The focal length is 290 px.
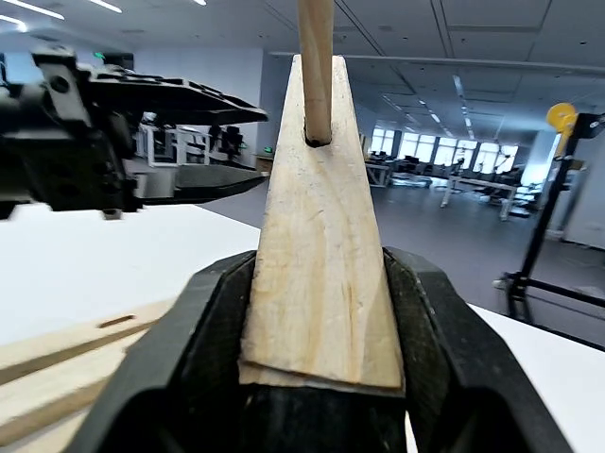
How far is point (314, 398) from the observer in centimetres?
7.2

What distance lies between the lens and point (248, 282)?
0.301 feet

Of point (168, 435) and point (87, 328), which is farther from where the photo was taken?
point (87, 328)

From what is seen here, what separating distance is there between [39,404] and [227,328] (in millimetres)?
231

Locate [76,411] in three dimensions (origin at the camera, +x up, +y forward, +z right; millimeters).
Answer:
(-131, 216, -180)

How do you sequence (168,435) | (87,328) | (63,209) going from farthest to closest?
(87,328) → (63,209) → (168,435)

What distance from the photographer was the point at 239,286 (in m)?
0.085

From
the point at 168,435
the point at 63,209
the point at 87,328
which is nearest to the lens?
the point at 168,435

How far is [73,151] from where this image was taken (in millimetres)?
146

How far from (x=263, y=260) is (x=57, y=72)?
0.141 m

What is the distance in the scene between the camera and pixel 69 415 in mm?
213

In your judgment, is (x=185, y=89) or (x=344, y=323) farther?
(x=185, y=89)

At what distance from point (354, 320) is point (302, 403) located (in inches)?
1.00

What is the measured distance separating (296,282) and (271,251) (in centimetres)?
1.4

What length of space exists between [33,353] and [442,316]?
12.69 inches

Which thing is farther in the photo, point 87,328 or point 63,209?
point 87,328

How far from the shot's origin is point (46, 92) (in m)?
0.139

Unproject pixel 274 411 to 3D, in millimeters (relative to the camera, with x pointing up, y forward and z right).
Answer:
(-42, 71, -9)

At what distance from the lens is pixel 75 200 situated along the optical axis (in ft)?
0.531

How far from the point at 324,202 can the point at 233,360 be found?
0.199ft

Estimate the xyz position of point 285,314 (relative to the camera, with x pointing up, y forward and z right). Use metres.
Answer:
(-0.022, 0.084, -0.008)

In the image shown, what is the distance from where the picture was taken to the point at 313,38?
0.299 feet

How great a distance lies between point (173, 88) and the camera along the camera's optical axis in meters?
0.177
